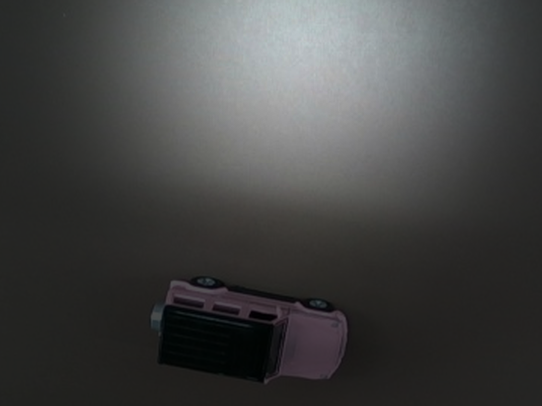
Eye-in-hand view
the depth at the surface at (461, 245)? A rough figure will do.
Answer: Its depth is about 395mm.
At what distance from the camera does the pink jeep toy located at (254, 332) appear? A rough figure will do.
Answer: It's 369mm away.
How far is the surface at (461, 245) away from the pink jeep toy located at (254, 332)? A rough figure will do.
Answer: Just about 154mm.
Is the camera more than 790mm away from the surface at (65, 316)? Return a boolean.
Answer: false
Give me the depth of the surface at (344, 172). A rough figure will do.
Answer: About 394mm from the camera.
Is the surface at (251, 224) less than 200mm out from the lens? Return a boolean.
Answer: false
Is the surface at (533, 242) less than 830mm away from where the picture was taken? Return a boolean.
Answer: true
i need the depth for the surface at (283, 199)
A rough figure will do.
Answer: Around 402mm.
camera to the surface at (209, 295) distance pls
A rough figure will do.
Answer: The surface at (209, 295) sits about 395mm away.
